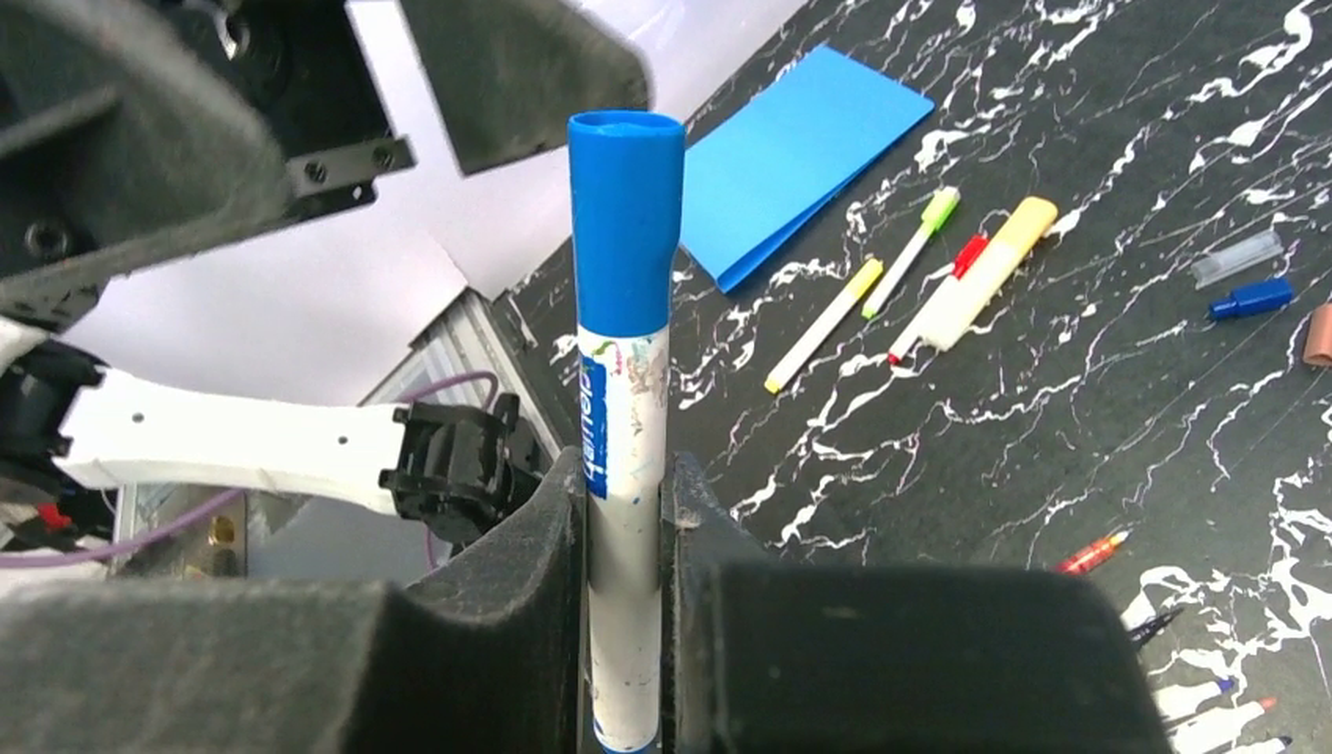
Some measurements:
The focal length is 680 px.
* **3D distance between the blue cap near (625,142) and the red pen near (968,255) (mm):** 425
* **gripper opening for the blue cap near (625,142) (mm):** 15
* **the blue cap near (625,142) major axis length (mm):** 33
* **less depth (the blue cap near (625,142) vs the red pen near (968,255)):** blue cap
